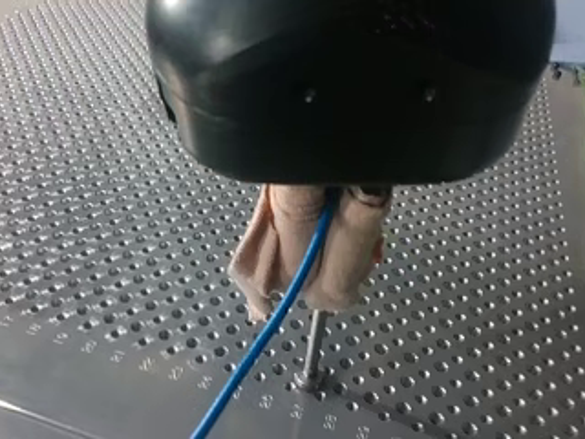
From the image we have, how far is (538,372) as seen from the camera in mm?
371

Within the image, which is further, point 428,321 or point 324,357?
point 428,321

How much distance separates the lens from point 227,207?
0.478m

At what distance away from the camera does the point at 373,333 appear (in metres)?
0.382

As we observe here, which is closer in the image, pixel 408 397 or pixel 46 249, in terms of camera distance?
pixel 408 397

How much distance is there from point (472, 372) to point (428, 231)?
0.146 meters

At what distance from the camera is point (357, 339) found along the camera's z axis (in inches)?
14.88

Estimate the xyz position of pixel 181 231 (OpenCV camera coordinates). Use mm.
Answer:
(-90, 10, 449)

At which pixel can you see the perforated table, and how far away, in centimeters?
(31,183), 48.1 centimeters

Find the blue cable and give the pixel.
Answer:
(260, 342)

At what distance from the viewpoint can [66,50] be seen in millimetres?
694

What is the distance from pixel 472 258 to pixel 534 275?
1.91 inches

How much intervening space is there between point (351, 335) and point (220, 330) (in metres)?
0.090

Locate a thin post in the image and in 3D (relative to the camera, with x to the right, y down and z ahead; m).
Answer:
(313, 352), at (0.013, 0.079, 0.328)

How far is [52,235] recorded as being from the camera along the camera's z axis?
433mm

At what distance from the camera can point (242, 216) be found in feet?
1.545

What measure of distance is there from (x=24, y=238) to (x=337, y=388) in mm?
263

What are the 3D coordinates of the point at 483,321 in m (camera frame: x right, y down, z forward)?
(0.138, 0.073, 0.401)

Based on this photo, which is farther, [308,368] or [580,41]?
[580,41]

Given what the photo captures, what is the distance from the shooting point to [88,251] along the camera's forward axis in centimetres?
42.3
